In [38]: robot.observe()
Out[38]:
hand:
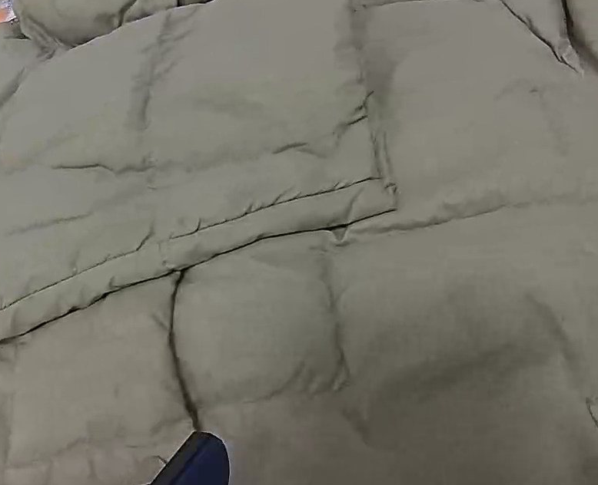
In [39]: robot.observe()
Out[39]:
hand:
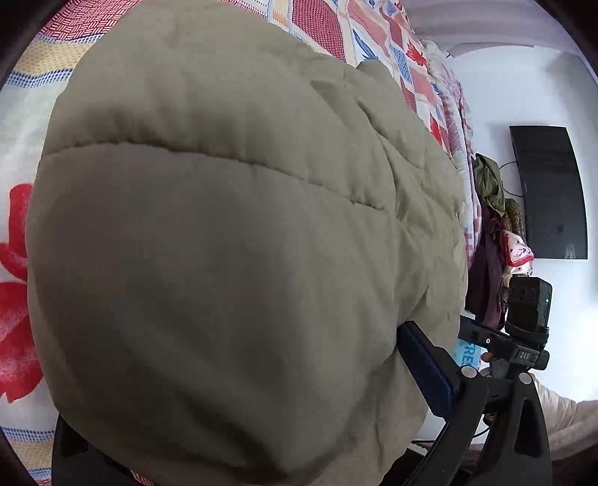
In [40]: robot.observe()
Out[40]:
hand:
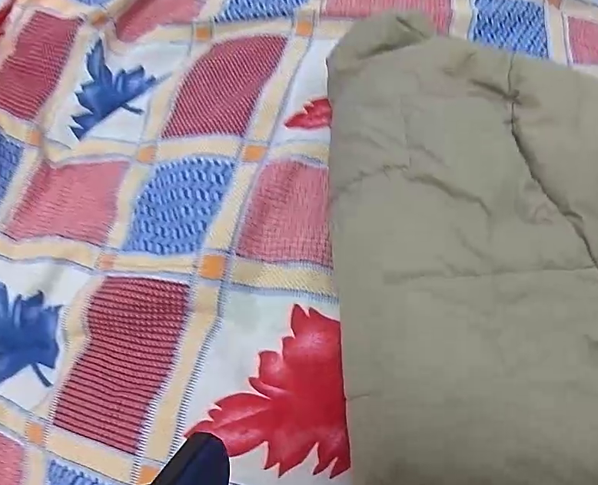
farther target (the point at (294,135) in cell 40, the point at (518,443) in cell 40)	The point at (294,135) in cell 40.
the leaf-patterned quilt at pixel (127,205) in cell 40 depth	433 mm.
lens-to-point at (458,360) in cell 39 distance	830 mm.
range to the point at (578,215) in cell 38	155 mm.
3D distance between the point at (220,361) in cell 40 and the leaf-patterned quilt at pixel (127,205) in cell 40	184 mm.
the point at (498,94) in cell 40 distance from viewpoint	275 mm.
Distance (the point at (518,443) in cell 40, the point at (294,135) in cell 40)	333 mm.
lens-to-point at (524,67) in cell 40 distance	273 mm.
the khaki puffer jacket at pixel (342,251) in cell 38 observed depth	174 mm.
